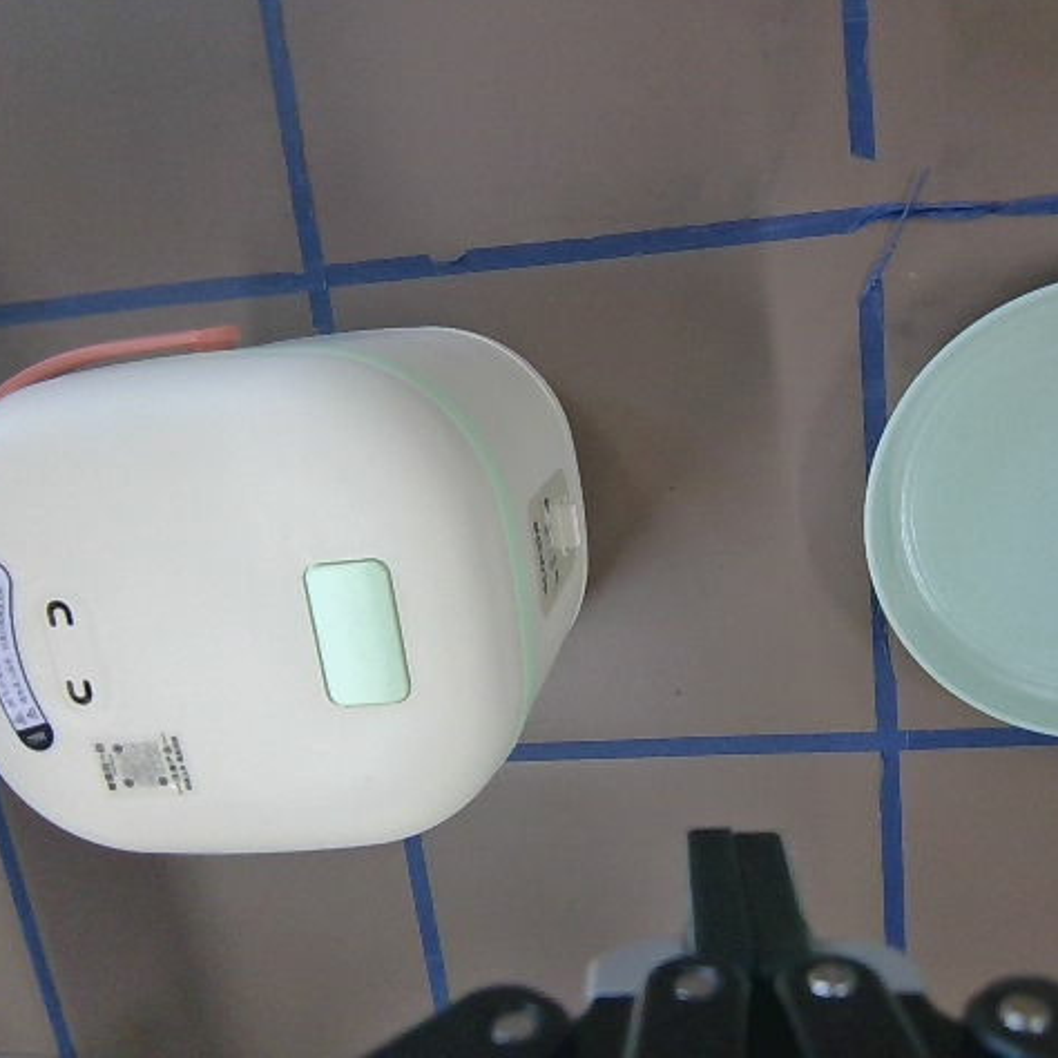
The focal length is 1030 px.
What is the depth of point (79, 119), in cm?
45.9
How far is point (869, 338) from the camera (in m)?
0.44
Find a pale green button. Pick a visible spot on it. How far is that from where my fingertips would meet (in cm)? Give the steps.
Where the fingertips would meet: pixel (735, 903), depth ≈ 16.0 cm
Pale green button: pixel (351, 594), depth ≈ 29.8 cm
Ahead = object depth - fingertip depth = 29.8 - 16.0 = 13.8 cm
Right of the fingertips ≈ -10.1 cm
Down from the fingertips ≈ -3.7 cm
Total distance = √(ahead² + right² + down²) = √(13.8² + (-10.1)² + (-3.7)²) = 17.5 cm
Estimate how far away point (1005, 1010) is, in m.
0.10
